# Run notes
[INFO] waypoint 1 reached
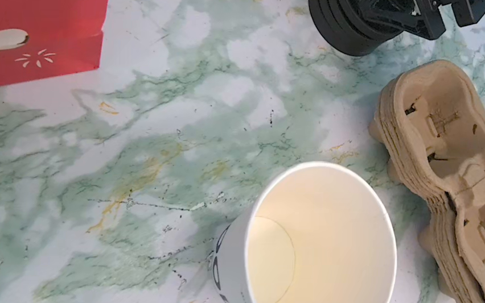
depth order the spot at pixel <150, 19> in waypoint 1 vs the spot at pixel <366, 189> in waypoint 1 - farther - The spot at pixel <150, 19> in waypoint 1.
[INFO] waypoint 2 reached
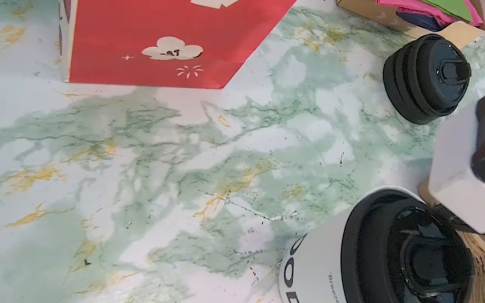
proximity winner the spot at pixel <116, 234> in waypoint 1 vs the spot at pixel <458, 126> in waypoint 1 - The spot at pixel <116, 234> in waypoint 1.
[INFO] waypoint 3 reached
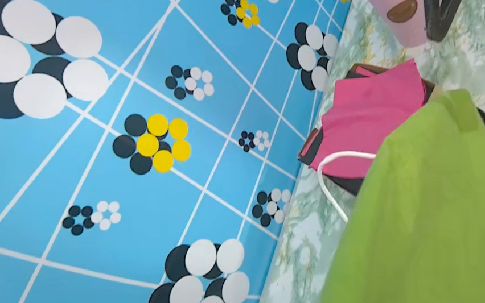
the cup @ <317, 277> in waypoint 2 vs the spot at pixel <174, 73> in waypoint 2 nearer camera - The cup @ <317, 277> in waypoint 2.
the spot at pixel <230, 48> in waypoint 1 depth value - 33 centimetres.
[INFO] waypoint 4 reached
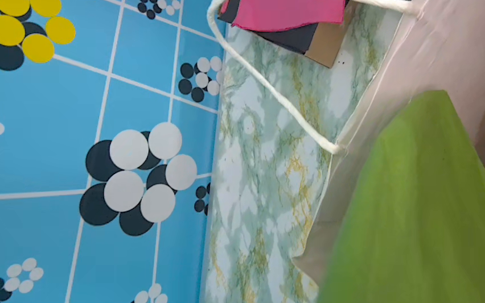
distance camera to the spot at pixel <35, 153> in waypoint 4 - 56 centimetres.
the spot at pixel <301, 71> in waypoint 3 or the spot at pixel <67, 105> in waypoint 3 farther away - The spot at pixel <301, 71> in waypoint 3.
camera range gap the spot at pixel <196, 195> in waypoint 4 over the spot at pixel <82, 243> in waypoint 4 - 11 centimetres.
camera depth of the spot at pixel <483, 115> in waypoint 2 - 10 centimetres.
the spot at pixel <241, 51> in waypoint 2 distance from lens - 28 centimetres.
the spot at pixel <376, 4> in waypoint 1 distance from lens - 30 centimetres.
